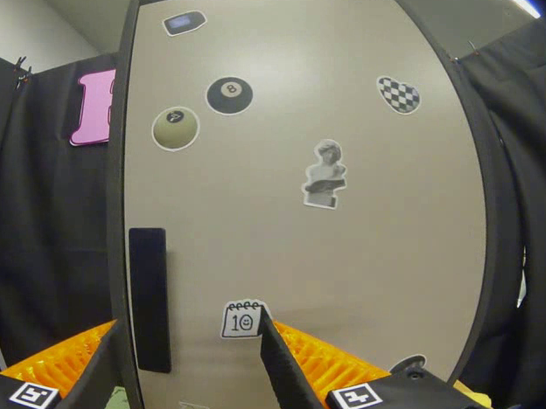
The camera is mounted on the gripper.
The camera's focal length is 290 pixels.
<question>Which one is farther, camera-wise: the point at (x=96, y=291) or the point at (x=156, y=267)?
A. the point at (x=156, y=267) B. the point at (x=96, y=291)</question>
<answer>B</answer>
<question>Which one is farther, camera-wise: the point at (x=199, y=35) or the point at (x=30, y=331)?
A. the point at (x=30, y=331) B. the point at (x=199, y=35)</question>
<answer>A</answer>
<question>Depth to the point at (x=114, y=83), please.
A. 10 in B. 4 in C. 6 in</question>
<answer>A</answer>
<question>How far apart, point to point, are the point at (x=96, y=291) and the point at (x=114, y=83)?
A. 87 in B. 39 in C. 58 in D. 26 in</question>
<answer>D</answer>
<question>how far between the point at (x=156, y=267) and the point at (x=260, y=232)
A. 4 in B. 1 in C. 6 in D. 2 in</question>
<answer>A</answer>
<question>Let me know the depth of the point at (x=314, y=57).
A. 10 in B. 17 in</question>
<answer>A</answer>
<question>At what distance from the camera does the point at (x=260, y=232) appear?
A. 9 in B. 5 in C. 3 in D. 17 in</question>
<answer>A</answer>
